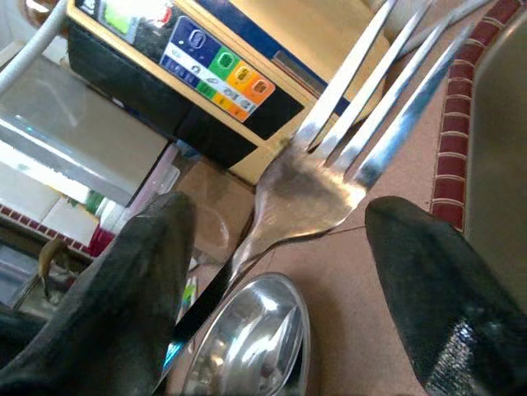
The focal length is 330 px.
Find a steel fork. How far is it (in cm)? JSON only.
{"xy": [306, 197], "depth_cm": 10.5}
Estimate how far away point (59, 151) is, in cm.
39.9
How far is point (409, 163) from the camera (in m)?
0.250
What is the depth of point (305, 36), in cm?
26.7
